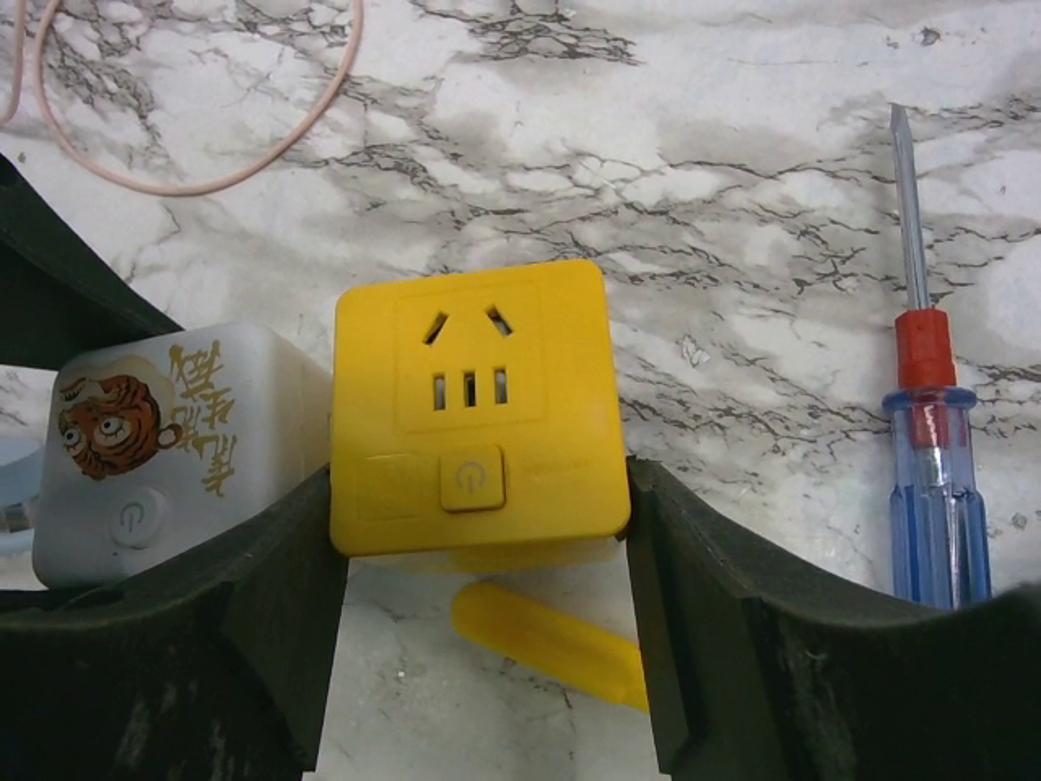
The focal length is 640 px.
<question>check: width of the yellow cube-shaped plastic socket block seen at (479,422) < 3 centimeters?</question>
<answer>nope</answer>
